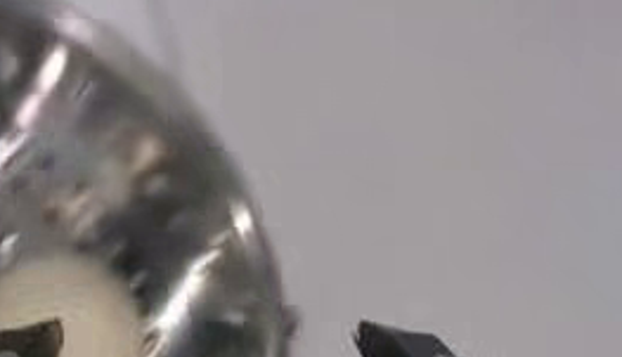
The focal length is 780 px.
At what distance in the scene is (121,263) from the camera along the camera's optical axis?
38.8 centimetres

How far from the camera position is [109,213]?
0.399m

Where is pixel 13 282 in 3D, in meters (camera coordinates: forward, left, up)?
(0.312, 0.126, -0.044)

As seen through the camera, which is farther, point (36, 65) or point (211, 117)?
point (211, 117)

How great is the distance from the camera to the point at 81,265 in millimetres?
323

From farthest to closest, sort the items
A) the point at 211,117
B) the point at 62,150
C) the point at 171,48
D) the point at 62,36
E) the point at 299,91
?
the point at 171,48 > the point at 211,117 > the point at 299,91 > the point at 62,150 > the point at 62,36

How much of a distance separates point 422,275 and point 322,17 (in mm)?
210

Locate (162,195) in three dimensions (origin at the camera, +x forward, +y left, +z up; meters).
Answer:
(0.379, 0.075, -0.008)

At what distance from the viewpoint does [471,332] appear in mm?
445

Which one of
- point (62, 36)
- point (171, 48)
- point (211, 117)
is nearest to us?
point (62, 36)

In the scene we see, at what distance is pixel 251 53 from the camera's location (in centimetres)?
64.7

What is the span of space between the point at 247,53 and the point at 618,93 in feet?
1.087

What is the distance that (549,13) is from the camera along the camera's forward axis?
1.412 ft

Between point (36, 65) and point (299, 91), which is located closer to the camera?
point (36, 65)

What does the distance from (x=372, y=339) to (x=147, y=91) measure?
196mm

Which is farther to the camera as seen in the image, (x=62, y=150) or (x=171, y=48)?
(x=171, y=48)

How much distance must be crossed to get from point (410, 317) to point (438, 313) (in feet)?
0.070

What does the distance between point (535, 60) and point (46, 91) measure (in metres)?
0.260

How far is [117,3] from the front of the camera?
74.7 cm

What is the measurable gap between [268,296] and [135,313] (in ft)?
0.189

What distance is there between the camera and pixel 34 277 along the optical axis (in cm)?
31.2

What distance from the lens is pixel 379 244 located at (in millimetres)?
507

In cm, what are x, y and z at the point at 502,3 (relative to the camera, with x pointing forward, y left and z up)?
(45.4, -10.4, 9.8)
